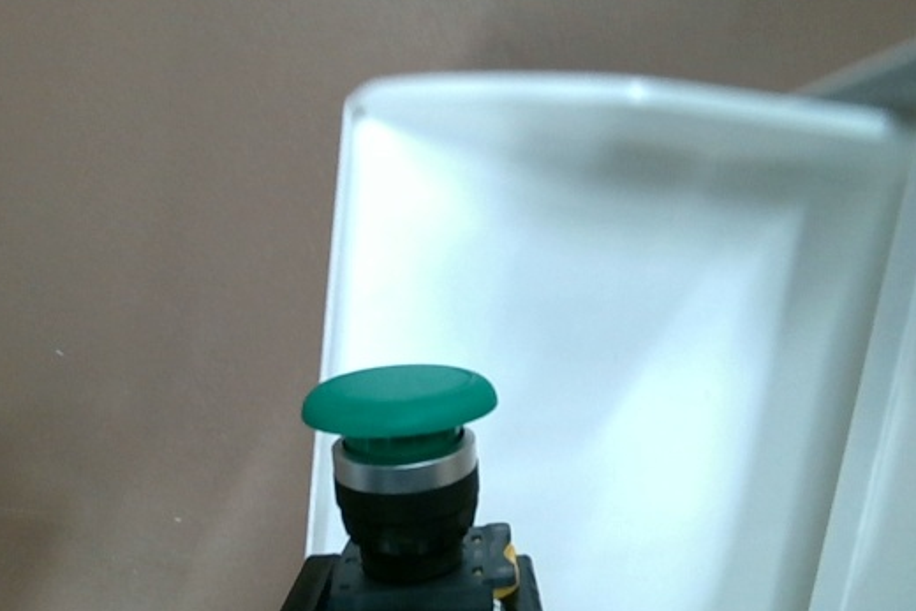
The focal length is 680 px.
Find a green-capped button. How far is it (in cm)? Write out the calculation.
Position in the image: (397, 414)
Endpoints: (304, 420), (493, 406)
Span in pixels = √((493 − 304)² + (420 − 406)²) = 190 px
True span ≈ 4.0 cm
Distance from the camera = focal length × true span ÷ span in pixels = 680 × 4.0 ÷ 190 = 14.3 cm
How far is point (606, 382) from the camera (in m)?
0.28
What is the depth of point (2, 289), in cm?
30.9
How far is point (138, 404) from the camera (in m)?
0.32
